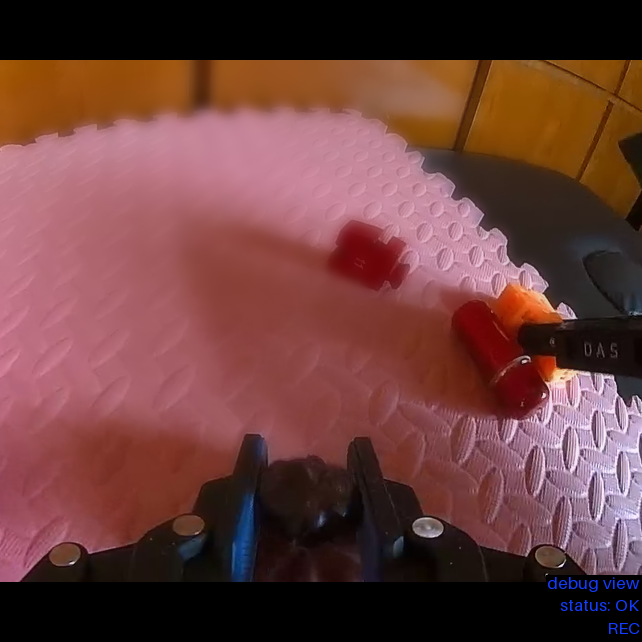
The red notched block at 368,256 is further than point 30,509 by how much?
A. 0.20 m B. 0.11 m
B
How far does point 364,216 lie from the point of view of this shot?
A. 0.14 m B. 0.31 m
B
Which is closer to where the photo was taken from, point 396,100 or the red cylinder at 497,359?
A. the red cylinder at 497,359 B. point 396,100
A
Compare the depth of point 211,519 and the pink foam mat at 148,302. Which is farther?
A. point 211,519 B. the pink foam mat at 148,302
B
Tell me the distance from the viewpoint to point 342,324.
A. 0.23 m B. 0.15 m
A
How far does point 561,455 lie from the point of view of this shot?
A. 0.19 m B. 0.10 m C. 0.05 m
A
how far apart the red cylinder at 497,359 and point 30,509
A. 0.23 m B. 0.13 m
A
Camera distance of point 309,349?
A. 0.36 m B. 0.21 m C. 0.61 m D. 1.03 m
B
